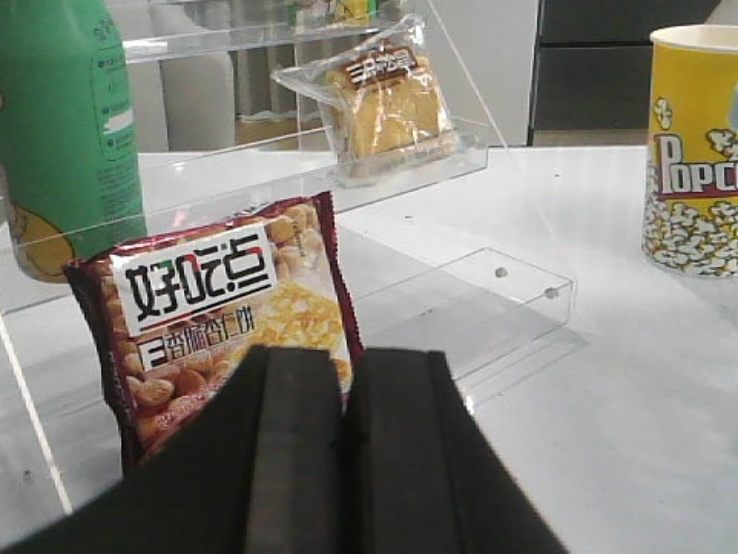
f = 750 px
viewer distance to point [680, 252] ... 23.4 inches.
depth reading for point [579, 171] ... 32.9 inches.
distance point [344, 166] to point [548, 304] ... 7.2 inches.
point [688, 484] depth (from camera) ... 15.3 inches.
